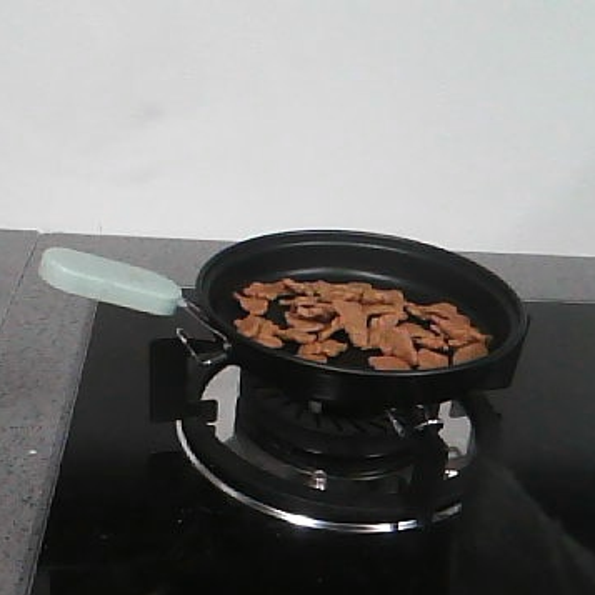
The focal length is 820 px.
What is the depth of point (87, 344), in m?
0.531
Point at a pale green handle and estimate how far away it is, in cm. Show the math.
Position in the image: (90, 275)
Edge pixels: (40, 263), (180, 300)
Span in the image = √((180 - 40)² + (300 - 263)²) = 145 px
Real span ≈ 6.4 cm
Distance = focal length × real span / span in the image = 820 × 6.4 / 145 = 36.2 cm
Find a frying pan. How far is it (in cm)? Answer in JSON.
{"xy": [430, 274], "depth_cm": 46.8}
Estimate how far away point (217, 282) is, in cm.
43.9
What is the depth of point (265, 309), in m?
0.437
